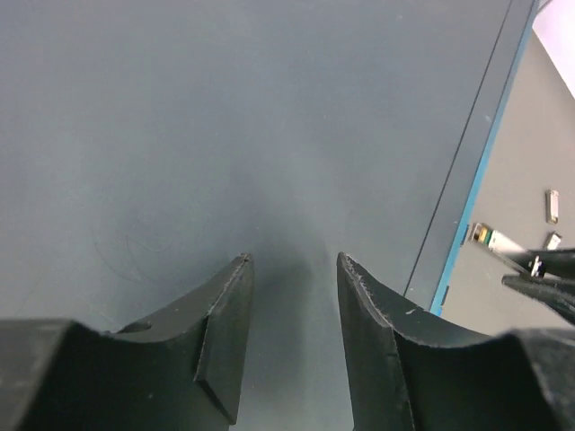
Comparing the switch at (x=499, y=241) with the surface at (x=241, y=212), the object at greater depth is the switch at (x=499, y=241).
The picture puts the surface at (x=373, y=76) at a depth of 20.2 cm.
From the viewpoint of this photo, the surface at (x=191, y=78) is 17.8 cm away.
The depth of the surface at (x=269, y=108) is 18.4 cm.
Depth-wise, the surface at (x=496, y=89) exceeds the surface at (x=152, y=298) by 6.7 cm.
